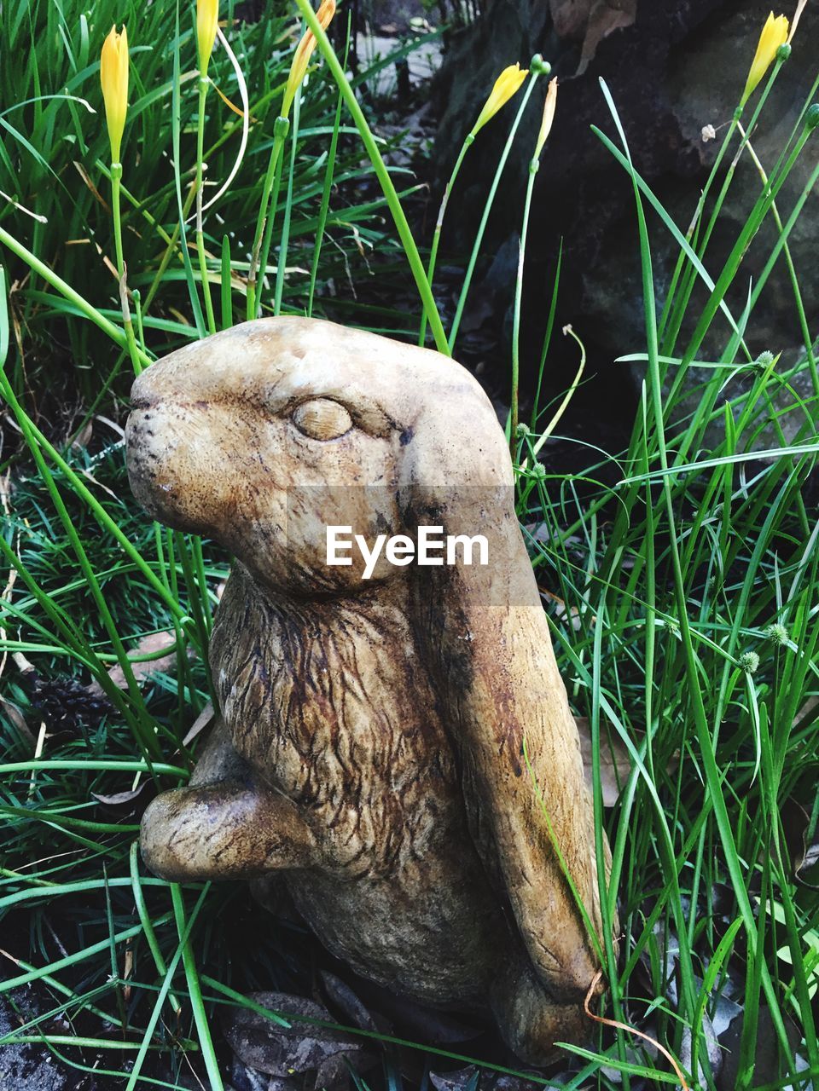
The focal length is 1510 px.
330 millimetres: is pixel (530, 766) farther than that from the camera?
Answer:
yes
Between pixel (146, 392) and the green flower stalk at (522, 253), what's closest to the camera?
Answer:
pixel (146, 392)
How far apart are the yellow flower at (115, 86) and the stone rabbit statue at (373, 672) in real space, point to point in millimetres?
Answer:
247 millimetres
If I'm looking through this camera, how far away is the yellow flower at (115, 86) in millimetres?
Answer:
583 millimetres
